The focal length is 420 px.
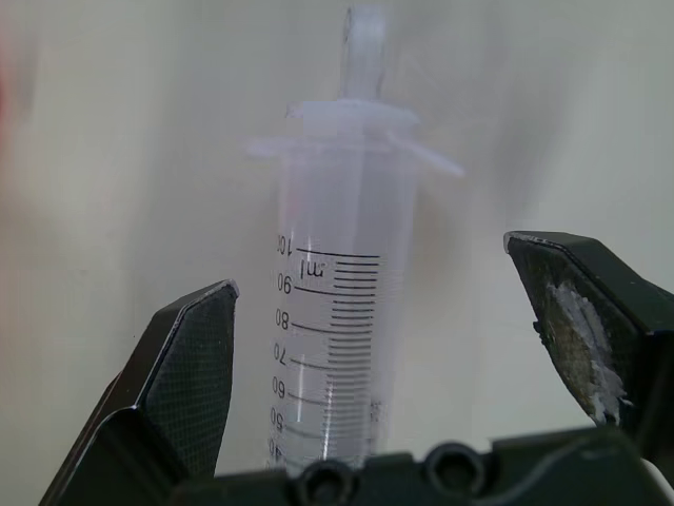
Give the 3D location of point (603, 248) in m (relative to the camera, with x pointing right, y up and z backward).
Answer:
(0.050, 0.001, -0.076)

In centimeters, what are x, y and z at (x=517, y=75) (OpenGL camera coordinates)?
(5.4, 5.1, -12.0)

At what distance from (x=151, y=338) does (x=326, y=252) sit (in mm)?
43

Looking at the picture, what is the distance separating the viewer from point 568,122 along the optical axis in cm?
12.0

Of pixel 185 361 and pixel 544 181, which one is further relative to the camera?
pixel 544 181

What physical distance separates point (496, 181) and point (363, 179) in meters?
0.050

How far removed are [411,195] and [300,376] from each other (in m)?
0.057

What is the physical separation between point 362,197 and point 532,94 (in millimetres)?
66

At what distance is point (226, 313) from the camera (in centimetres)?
10.7

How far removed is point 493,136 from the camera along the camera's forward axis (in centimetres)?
12.2

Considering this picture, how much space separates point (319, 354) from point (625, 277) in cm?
6.7

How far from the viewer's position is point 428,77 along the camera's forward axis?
0.120 m

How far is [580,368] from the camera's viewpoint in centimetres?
7.4

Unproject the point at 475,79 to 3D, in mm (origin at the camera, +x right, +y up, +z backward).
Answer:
(42, 50, -121)

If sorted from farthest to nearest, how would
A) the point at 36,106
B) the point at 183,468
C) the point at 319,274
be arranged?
the point at 36,106
the point at 319,274
the point at 183,468

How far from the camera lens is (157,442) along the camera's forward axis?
62 mm

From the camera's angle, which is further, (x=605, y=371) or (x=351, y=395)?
(x=351, y=395)

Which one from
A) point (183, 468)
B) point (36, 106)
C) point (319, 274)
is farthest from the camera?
point (36, 106)

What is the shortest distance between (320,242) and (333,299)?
1.4cm

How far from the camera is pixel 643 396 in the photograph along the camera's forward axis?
6.1 centimetres

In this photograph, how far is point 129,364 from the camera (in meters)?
0.067

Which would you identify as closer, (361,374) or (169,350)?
(169,350)

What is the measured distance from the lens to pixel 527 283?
0.092 m
